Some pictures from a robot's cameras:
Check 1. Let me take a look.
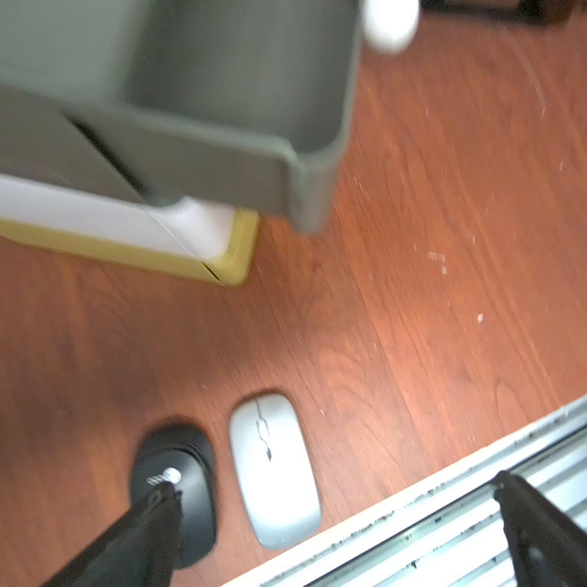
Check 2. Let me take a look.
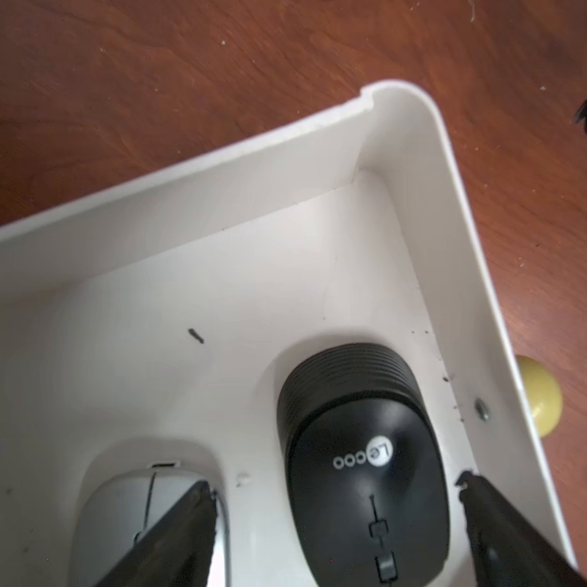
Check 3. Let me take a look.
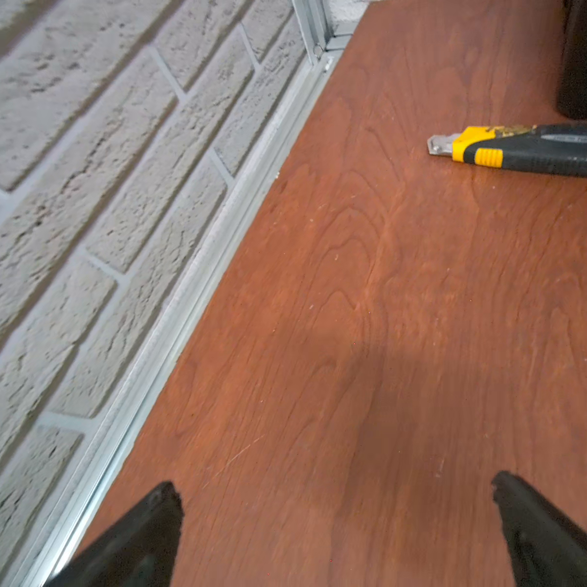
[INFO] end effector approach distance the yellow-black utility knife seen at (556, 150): 7.1 inches
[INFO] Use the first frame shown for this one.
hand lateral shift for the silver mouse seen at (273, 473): Left by 2.1 inches
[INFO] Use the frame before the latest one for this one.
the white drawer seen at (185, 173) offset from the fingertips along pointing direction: 1.1 inches
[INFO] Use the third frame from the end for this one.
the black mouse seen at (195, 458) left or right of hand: Left
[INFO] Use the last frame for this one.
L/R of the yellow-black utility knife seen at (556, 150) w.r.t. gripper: Right
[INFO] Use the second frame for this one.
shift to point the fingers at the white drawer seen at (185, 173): Left by 1.6 inches and up by 3.1 inches
